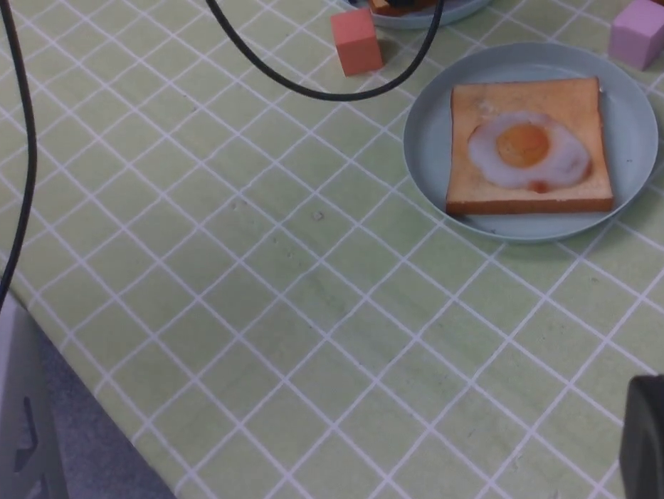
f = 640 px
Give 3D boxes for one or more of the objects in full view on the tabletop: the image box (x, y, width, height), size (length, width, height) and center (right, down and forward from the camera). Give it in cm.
gray plate: [404, 43, 254, 199]; [18.0, 17.7, 1.6]; [15.0, -8.7, 48.4] cm

